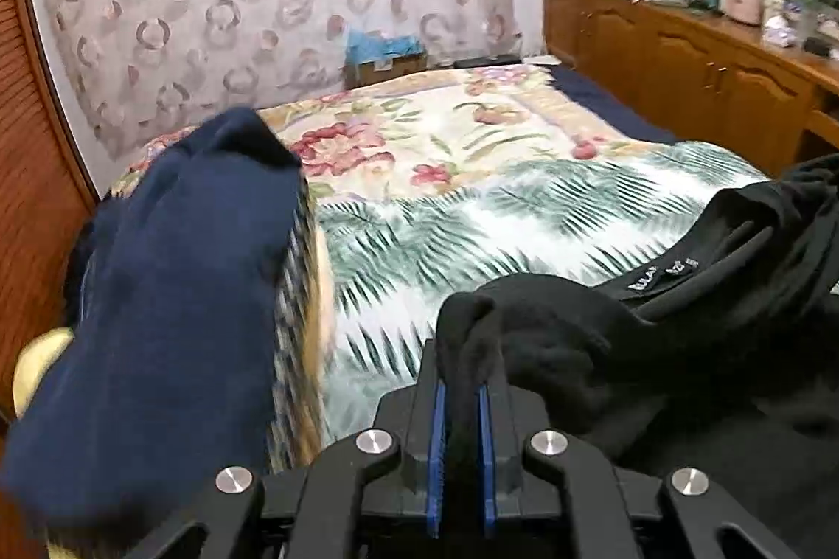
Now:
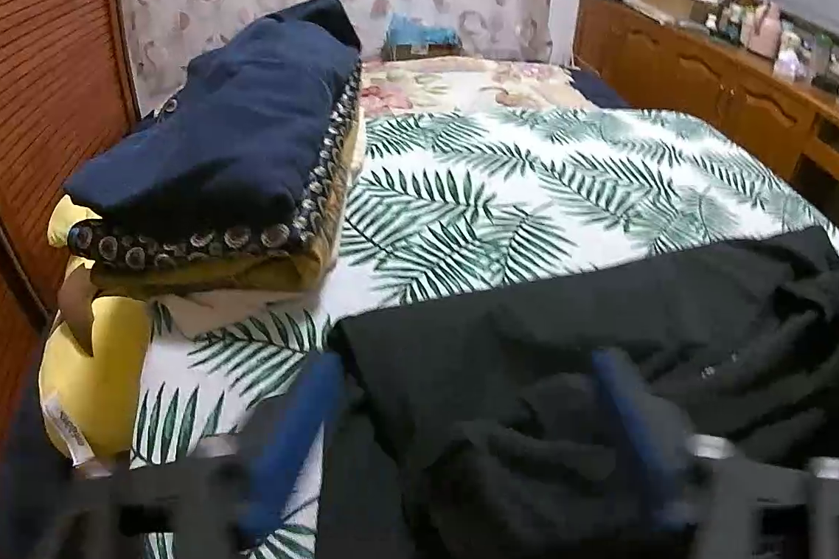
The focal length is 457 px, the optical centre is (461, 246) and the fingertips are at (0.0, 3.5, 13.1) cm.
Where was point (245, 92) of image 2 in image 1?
[154, 328]
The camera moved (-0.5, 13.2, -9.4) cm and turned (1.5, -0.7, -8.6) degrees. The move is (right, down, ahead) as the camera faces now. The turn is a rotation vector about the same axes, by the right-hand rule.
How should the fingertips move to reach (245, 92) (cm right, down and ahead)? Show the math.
Same point in image 1: (154, 328)
Lens distortion: too large to triangulate
Estimated depth: about 27.8 cm
Right of the camera: about -14.9 cm
Down from the camera: about -10.6 cm
From the fingertips = (right, down, depth) - fingertips = (-14.9, -10.6, 27.8) - (0.0, 3.5, 13.1) = (-14.9, -14.1, 14.7) cm
If I closed now, would that point be between the fingertips? no
